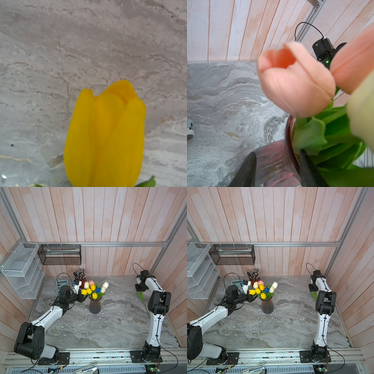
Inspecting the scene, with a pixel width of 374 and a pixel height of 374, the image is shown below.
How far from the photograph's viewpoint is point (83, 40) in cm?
11.3

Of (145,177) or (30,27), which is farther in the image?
(145,177)

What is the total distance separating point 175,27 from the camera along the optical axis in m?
0.120

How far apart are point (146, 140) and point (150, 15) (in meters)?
0.084

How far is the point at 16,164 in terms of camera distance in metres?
0.119

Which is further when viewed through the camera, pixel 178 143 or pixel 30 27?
pixel 178 143

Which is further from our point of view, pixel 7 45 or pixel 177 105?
pixel 177 105

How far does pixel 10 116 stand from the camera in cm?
11.4

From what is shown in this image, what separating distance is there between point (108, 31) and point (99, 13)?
0.012 m

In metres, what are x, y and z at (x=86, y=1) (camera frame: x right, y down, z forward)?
(-0.004, -0.055, 0.110)

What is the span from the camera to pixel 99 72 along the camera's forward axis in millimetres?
117

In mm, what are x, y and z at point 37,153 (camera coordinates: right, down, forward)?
(-38, 38, 120)

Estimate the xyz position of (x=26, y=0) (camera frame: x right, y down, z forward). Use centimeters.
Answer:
(-4.0, -5.2, 10.5)

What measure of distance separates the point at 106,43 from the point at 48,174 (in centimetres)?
9.3

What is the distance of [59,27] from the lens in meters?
0.110

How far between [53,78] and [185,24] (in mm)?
100

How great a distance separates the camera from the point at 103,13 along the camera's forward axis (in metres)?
0.112

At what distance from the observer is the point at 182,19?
0.394 feet

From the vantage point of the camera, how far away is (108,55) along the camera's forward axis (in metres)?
0.117

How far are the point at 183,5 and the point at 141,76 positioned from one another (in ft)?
0.180

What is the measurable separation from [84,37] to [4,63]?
5.2 cm
